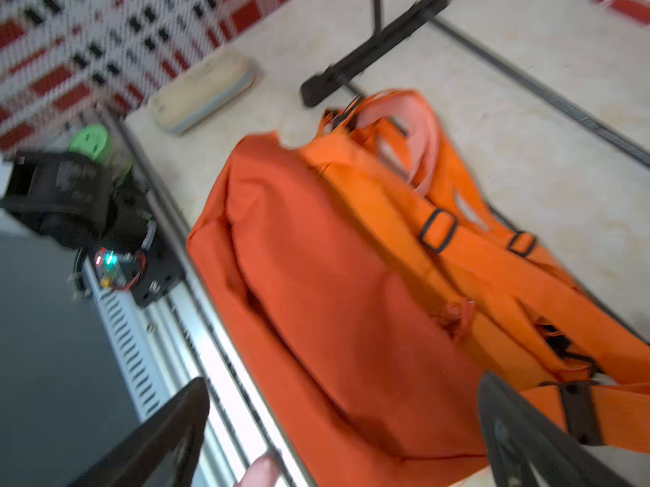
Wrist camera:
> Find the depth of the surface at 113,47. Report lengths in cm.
49.1 cm
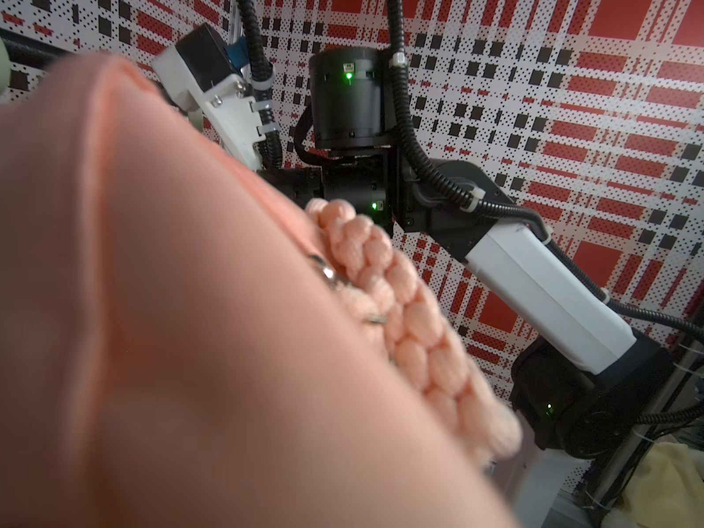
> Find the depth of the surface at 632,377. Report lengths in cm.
26.0 cm
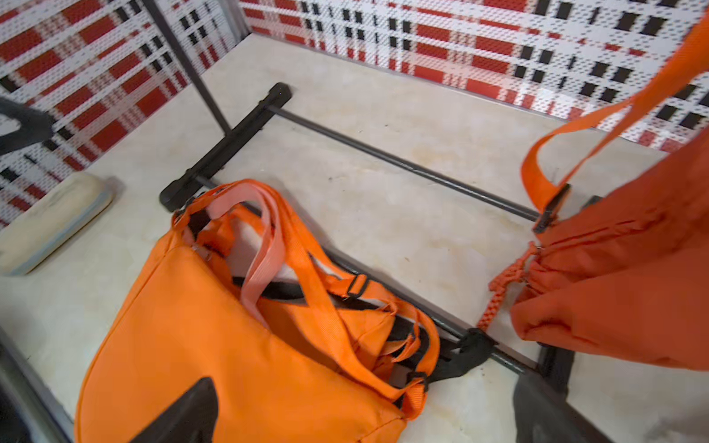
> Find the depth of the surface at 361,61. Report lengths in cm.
69.9 cm
